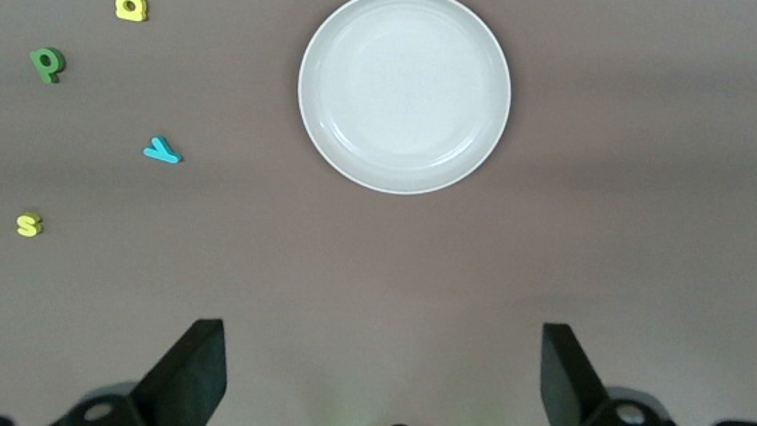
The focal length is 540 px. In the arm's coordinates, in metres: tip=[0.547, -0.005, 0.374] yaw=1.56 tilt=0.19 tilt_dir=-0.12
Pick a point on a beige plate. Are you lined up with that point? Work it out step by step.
Beige plate: pixel (405, 88)
Going straight down, the gripper lands at: (416, 85)
Gap right in the picture ≈ -0.010 m
Gap up in the picture ≈ -0.003 m
Picture right, in the arm's axes = (cos(yaw), sin(yaw)) = (cos(1.56), sin(1.56)) = (0.011, 1.000)
Picture up, in the arm's axes = (-sin(yaw), cos(yaw)) = (-1.000, 0.011)
Move = gap right · picture right + gap up · picture up = -0.010 · (0.011, 1.000) + (-0.003) · (-1.000, 0.011) = (0.003, -0.010) m
New position = tip + move = (0.547, -0.005) + (0.003, -0.010) = (0.550, -0.015) m
Distance to move = √(0.003² + (-0.010)²) = 0.010 m
Lined up (within 0.02 m)? 0.010 < 0.02, so yes
